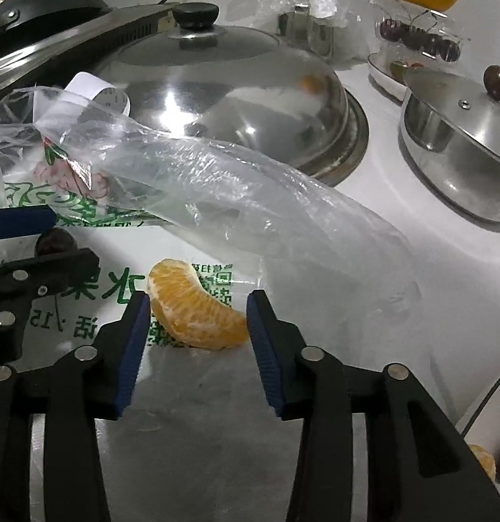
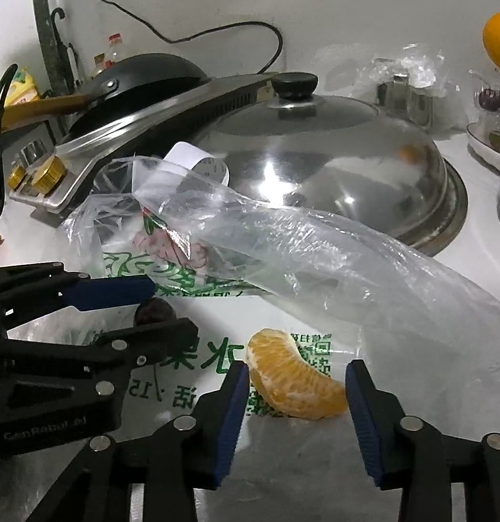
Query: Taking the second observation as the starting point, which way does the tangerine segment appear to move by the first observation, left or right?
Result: left
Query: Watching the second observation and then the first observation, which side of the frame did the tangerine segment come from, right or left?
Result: right
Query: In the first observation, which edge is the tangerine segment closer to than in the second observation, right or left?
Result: left
